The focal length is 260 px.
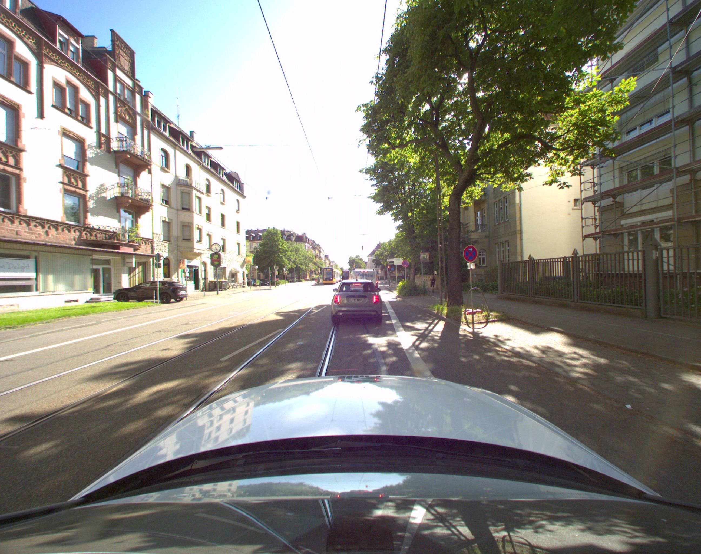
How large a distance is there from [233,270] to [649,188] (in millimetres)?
41700

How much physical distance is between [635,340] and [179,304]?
2101cm

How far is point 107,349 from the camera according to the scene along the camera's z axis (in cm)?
609

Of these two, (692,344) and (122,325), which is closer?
(692,344)

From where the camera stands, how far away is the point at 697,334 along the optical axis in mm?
5579

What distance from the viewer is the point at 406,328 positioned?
306 inches

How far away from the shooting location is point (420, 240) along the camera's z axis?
945 inches

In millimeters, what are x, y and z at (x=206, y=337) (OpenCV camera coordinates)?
(-3942, 1620, 6929)

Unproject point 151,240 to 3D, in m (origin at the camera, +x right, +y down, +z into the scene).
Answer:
(-18.05, -3.06, 23.22)

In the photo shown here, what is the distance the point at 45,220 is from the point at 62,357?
1591 cm

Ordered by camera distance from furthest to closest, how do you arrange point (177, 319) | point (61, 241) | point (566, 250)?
point (566, 250)
point (61, 241)
point (177, 319)

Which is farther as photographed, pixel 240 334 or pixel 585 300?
pixel 585 300

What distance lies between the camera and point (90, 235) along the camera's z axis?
1787cm

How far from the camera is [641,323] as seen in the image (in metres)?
6.88

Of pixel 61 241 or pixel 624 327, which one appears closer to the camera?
pixel 624 327

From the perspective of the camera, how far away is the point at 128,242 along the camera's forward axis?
785 inches

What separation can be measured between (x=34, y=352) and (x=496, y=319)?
40.5 feet

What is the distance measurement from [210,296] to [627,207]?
99.4 ft

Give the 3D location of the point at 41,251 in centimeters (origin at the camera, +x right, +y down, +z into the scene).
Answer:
(-1785, -134, 1492)

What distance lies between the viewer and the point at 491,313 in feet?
30.1

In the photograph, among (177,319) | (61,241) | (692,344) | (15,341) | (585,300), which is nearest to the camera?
(692,344)

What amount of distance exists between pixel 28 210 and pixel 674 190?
32008 millimetres

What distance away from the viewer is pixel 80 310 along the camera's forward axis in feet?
39.9
